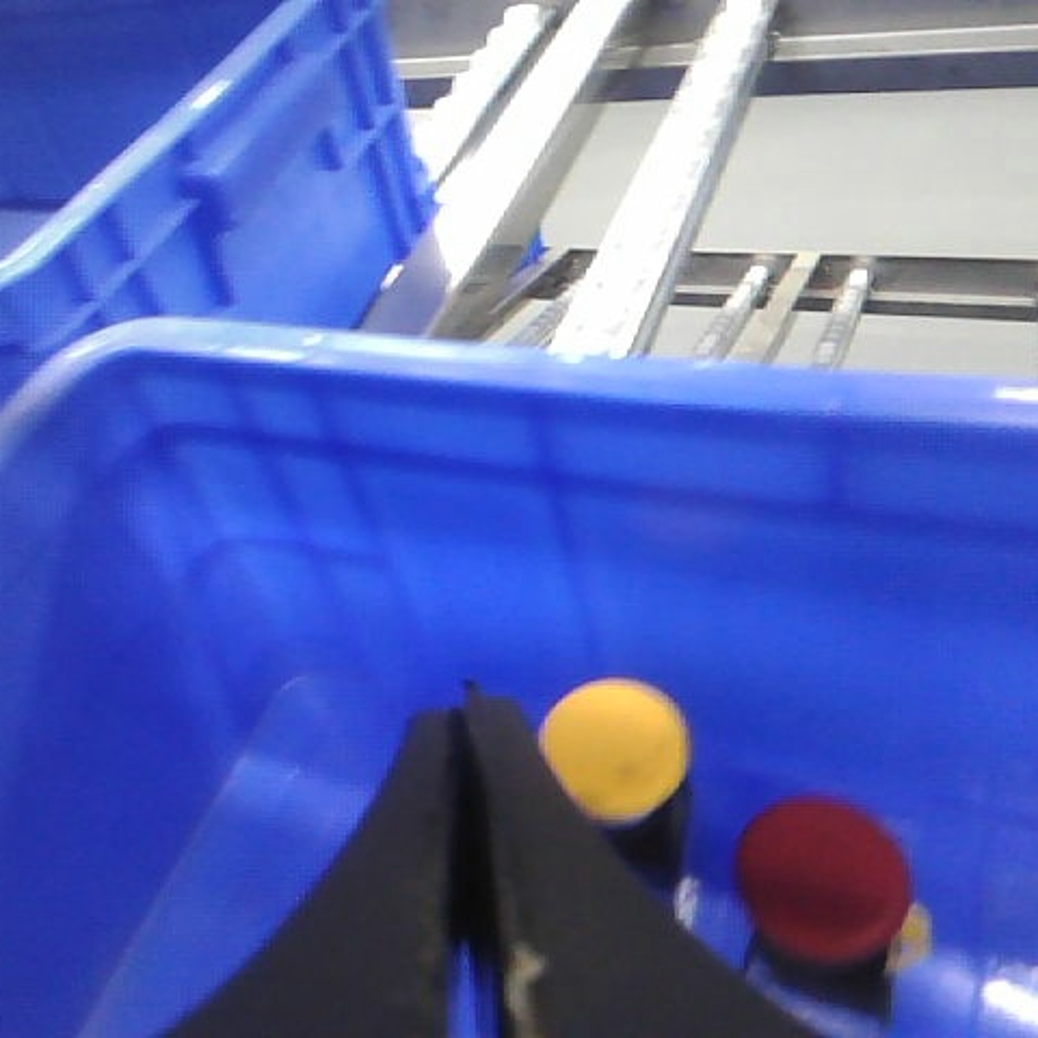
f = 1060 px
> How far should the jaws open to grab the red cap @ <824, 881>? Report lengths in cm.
Around 3.7 cm, I'd say.
